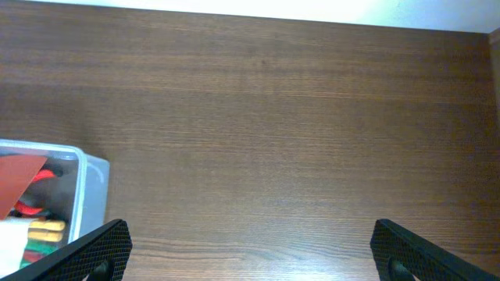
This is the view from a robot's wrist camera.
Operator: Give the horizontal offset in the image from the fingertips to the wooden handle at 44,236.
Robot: 28.5 centimetres to the left.
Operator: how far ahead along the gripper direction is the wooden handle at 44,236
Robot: About 18.9 centimetres.
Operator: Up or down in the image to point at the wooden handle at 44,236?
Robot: Down.
